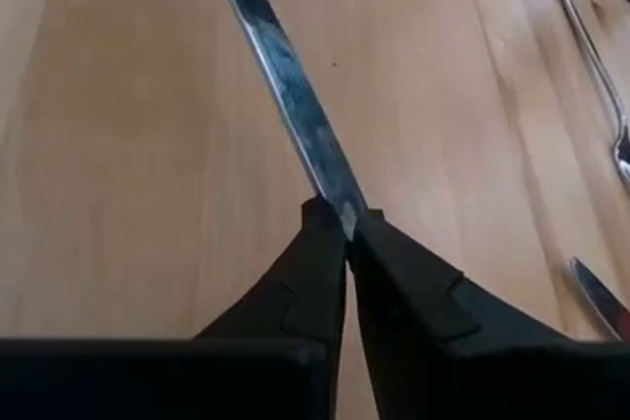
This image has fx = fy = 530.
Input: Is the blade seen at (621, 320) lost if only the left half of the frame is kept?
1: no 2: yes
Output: 2
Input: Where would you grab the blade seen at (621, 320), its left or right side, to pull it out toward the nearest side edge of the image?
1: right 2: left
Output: 1
